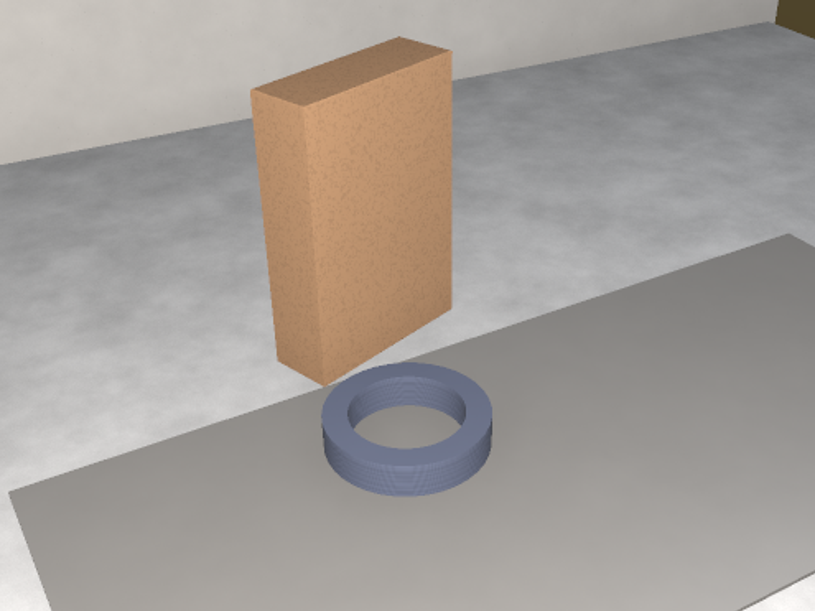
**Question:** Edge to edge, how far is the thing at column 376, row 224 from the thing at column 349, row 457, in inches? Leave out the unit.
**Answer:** 1.3

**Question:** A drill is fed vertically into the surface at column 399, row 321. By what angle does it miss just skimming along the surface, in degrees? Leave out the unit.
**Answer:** 0

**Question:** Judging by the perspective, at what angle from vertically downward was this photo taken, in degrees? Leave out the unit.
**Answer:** 59

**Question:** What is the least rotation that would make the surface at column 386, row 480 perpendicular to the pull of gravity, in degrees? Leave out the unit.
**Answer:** 90

